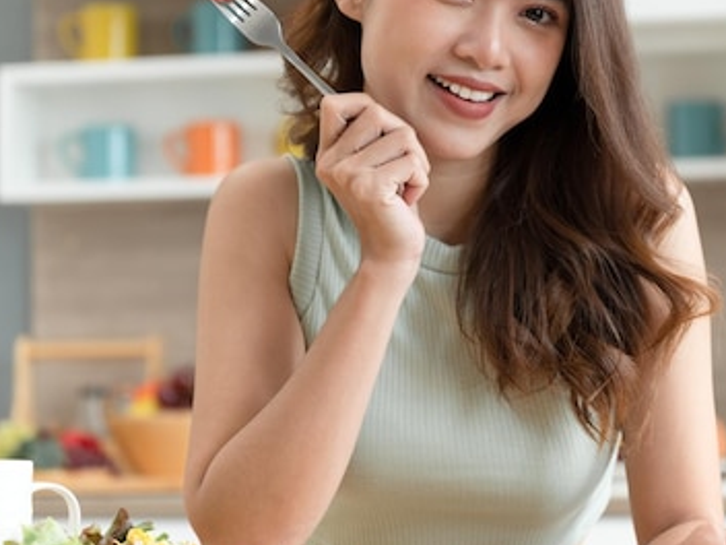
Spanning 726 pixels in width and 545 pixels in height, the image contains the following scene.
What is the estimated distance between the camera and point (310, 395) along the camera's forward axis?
4.62 ft

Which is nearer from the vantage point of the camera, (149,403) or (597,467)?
(597,467)

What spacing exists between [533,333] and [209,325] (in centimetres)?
26

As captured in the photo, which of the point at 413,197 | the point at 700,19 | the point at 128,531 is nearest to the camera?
the point at 128,531

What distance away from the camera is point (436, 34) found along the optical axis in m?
1.51

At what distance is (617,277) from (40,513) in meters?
1.63

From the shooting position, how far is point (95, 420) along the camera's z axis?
3.46m

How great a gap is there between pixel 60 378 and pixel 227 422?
6.94 feet

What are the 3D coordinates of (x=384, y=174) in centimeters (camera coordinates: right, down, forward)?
(2, -7, 139)

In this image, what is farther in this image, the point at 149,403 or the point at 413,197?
the point at 149,403

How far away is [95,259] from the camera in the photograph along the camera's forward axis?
3579 millimetres

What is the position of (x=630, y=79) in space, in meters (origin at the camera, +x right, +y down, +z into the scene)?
(0.22, -0.16, 1.58)

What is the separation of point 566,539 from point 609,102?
1.20 ft

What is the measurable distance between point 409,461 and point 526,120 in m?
0.33

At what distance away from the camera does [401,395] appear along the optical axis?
1.55 m

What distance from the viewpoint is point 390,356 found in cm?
157

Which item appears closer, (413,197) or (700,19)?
(413,197)

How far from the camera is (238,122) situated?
344 centimetres

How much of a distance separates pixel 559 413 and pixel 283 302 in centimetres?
25

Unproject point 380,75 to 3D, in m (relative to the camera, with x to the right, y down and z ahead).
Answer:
(0.01, -0.16, 1.56)

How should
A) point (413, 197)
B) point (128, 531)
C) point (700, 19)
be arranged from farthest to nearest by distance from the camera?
1. point (700, 19)
2. point (413, 197)
3. point (128, 531)

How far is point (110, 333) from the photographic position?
11.7ft

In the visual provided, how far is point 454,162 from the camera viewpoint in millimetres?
1645
